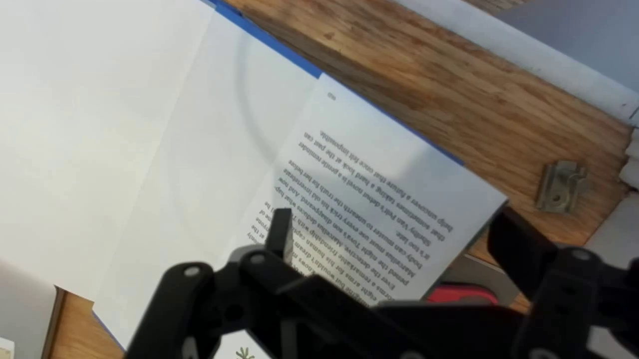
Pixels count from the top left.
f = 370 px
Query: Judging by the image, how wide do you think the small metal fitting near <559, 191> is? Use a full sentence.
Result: A gripper closing on the small metal fitting near <559, 191> needs an opening of about 2.8 centimeters.
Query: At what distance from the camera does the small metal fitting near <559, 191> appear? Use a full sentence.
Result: Looking through the camera, the small metal fitting near <559, 191> is about 23.5 centimeters away.
